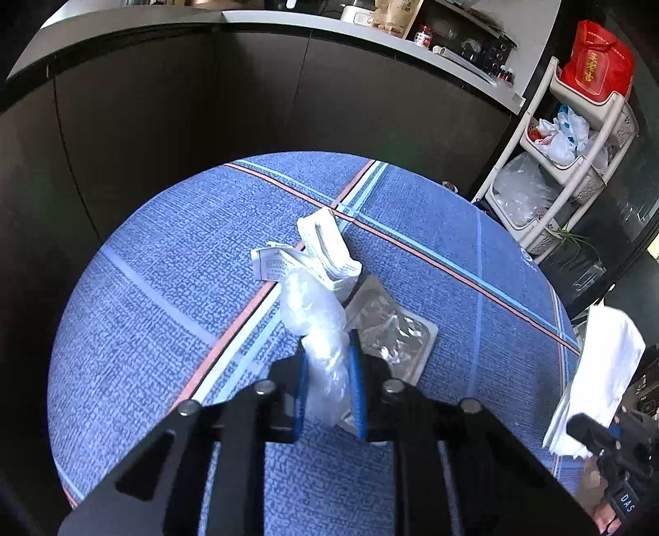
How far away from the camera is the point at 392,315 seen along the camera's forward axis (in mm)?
169

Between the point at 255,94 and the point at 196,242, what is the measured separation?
0.819m

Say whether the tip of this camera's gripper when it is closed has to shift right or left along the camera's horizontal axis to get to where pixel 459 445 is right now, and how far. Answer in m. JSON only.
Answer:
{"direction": "right", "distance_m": 0.039}

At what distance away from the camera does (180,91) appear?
1.497 feet

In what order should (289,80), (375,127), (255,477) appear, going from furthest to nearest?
(375,127), (289,80), (255,477)

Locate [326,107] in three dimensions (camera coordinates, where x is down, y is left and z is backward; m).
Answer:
(-0.599, 0.013, -0.771)

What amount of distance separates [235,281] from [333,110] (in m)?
0.862

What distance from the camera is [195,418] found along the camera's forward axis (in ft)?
0.199

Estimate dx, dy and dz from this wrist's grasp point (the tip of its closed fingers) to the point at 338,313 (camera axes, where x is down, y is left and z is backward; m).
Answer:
(-0.017, -0.004, 0.014)

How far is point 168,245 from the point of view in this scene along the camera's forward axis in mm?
164

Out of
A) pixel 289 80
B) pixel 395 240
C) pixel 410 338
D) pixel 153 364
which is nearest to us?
pixel 153 364

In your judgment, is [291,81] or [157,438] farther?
[291,81]

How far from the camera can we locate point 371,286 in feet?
0.574

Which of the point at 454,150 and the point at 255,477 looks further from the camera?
the point at 454,150

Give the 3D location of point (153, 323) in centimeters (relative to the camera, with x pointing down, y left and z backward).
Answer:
(3.1, 11.1, -12.9)

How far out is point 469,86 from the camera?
0.669m

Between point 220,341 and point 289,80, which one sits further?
point 289,80

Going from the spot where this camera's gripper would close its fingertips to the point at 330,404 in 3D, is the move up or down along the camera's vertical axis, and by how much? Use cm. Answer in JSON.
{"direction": "down", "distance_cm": 2.5}

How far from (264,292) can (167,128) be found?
61.4 cm

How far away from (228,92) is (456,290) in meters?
0.933

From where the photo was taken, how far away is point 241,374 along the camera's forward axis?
129mm

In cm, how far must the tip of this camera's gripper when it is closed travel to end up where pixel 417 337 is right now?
7.0

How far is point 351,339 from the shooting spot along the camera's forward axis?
0.371 feet

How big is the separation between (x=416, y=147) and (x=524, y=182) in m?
0.466

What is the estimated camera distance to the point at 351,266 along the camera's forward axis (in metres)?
0.145

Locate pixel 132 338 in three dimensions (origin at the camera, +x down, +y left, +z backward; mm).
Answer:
(40, 123, -118)

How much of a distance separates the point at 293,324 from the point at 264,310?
0.161 feet
